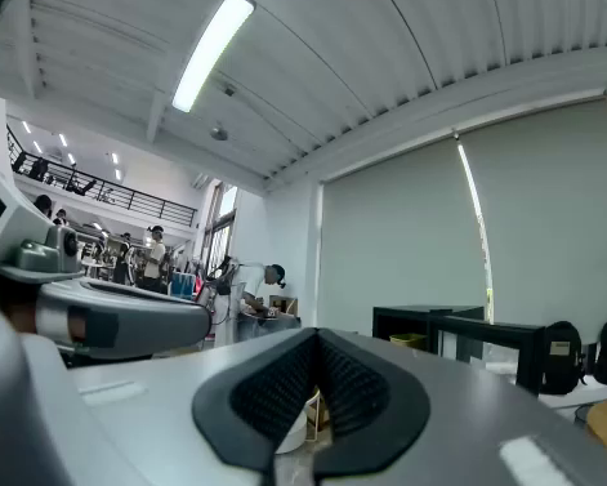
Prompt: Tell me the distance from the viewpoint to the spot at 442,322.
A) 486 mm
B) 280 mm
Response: A) 486 mm

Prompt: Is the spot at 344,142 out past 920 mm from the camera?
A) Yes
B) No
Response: A) Yes

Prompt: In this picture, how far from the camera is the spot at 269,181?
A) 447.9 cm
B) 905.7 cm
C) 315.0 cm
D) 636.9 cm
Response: C) 315.0 cm

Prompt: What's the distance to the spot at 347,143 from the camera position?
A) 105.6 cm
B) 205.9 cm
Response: B) 205.9 cm

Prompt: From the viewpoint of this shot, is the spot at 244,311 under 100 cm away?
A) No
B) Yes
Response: A) No

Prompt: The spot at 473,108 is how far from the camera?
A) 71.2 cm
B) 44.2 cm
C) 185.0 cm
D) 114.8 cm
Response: D) 114.8 cm

